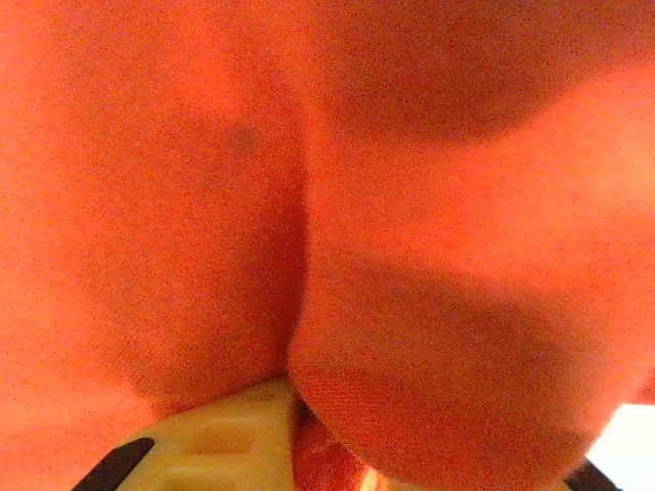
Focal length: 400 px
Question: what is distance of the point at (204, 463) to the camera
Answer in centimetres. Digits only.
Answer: 6

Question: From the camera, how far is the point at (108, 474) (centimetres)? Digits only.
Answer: 6

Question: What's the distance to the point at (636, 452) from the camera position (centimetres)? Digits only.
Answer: 9

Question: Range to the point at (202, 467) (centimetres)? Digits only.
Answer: 6

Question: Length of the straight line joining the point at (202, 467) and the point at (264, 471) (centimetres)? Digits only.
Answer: 1

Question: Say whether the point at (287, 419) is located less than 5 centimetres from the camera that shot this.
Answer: no

